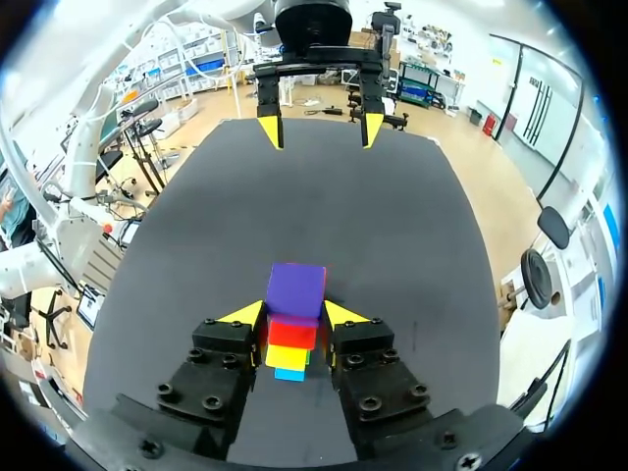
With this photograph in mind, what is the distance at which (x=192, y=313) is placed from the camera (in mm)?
237

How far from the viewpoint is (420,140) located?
48.8 centimetres

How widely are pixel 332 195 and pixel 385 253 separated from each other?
5.38 inches

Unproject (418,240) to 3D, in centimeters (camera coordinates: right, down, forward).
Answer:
(19.1, 2.1, 29.6)

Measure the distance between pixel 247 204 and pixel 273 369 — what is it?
0.261m

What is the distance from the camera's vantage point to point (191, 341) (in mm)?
213

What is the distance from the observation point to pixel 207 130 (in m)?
2.208

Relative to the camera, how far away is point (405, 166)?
410 millimetres

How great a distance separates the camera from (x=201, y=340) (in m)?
0.060

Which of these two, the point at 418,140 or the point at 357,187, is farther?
the point at 418,140

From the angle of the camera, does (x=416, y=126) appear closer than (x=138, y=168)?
No

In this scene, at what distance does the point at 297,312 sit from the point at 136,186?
2324mm

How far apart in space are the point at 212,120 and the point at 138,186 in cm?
139.6

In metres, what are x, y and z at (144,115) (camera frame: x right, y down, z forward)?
(-1.023, -0.744, 0.924)

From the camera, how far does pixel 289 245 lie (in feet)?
0.981

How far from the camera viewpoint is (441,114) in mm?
2738

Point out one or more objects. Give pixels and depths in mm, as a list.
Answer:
- purple cube (296, 290): 107 mm

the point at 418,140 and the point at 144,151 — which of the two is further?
the point at 144,151
